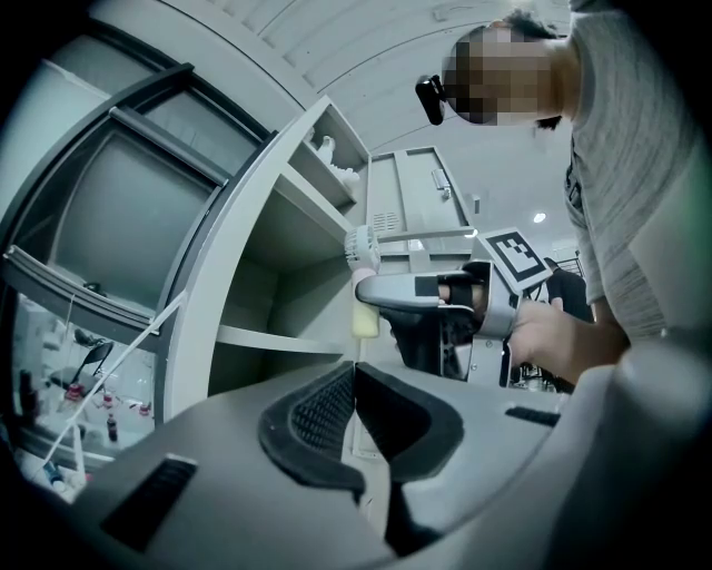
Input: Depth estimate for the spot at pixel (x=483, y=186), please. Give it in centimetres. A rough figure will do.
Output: 168
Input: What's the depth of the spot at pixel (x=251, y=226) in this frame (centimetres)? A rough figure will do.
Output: 16
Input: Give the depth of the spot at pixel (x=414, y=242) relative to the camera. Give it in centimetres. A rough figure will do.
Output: 38
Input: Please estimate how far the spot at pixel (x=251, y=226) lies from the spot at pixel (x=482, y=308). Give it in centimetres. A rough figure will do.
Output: 24
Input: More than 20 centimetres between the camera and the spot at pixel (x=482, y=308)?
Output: no
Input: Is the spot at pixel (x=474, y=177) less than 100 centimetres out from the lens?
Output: no
